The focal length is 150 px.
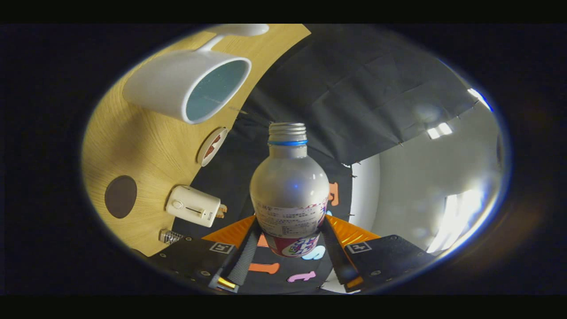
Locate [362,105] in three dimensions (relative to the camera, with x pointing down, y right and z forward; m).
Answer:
(-0.430, 0.465, 0.752)

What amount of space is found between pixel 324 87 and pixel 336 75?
116mm

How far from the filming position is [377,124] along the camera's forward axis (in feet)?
2.79

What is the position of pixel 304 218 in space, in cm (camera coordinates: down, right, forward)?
(4.5, 1.2, 10.0)

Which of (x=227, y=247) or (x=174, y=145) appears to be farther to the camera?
(x=174, y=145)

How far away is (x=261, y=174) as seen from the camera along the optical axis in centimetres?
10.2

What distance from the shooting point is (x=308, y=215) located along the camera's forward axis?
0.10 meters

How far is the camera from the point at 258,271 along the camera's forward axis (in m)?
0.61

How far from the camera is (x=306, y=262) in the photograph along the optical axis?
0.78 metres

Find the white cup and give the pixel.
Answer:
(186, 86)

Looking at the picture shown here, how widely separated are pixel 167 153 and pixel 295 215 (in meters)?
0.28

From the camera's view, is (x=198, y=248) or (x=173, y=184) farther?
(x=173, y=184)

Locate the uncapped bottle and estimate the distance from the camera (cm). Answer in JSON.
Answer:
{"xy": [289, 190], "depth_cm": 9.3}

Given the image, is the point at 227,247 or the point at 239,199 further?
the point at 239,199

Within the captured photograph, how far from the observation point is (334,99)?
0.76 metres

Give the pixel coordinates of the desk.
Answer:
(146, 146)

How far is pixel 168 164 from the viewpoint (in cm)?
23.8

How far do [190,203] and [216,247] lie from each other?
0.43 meters

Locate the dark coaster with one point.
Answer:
(120, 196)

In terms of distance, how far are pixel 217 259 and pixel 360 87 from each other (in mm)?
940

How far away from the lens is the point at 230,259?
65mm
